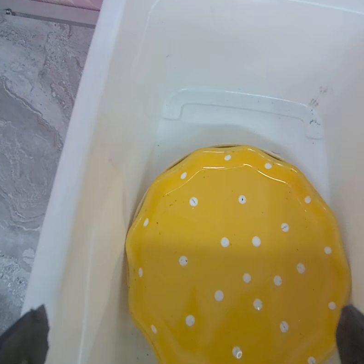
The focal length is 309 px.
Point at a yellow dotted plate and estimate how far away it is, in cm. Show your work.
Position in the image: (235, 278)
Edge pixels: (128, 285), (349, 268)
Apparent size = √((349 - 128)² + (285 - 268)²) = 222 px
Real size ≈ 16.7 cm
Distance from the camera = focal length · real size / apparent size = 309 · 16.7 / 222 = 23.2 cm
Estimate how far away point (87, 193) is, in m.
0.152
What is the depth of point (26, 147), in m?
0.336
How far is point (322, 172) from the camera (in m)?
0.329
